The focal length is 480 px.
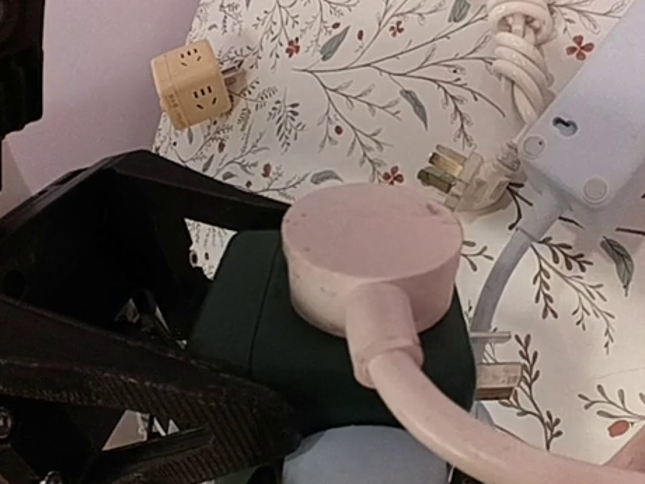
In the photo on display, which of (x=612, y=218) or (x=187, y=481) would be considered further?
(x=612, y=218)

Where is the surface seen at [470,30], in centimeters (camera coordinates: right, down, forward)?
(8.5, -12.4, 25.2)

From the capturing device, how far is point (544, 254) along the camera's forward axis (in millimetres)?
212

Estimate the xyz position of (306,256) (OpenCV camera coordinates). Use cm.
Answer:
(-0.3, 0.3, 8.7)

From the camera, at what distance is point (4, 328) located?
7.9 cm

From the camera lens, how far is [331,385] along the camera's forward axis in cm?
8.4

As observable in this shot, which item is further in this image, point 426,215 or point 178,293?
point 178,293

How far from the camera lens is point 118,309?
15.0cm

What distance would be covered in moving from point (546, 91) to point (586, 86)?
2.24 inches

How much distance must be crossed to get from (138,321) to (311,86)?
0.805ft

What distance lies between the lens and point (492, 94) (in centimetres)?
24.0

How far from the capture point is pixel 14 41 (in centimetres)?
9.3

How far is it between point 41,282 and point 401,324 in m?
0.10

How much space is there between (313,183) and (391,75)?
9.4 centimetres

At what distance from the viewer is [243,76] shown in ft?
1.39

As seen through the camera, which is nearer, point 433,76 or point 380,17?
point 433,76

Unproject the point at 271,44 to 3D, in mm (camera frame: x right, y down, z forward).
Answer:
(-47, -174, 397)

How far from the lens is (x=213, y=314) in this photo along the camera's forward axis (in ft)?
0.33

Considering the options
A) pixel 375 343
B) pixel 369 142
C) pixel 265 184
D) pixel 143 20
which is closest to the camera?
pixel 375 343

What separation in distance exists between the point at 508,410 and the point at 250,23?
0.40 m

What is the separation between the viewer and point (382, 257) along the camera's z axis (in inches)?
3.38

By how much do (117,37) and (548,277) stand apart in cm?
55.1

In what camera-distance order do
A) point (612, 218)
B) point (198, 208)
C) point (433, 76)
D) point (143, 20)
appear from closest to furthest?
point (198, 208) → point (612, 218) → point (433, 76) → point (143, 20)
